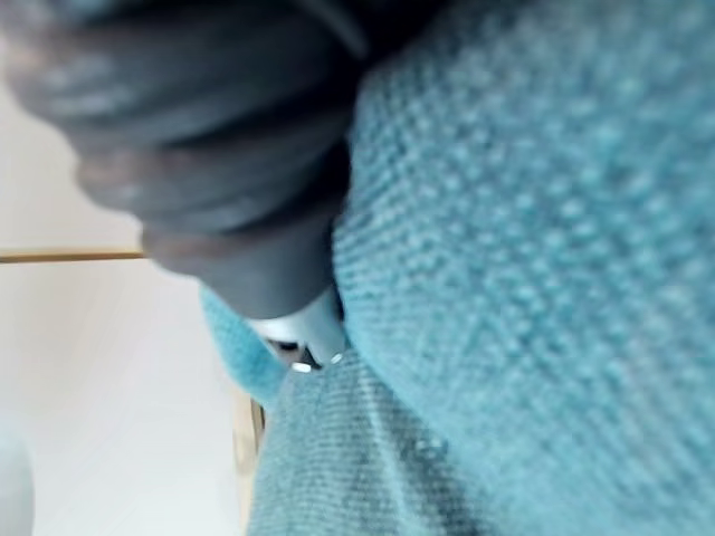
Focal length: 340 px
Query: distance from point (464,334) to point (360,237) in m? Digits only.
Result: 0.030
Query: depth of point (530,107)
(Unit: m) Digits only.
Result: 0.048
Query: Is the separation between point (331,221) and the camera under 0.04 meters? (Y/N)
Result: N
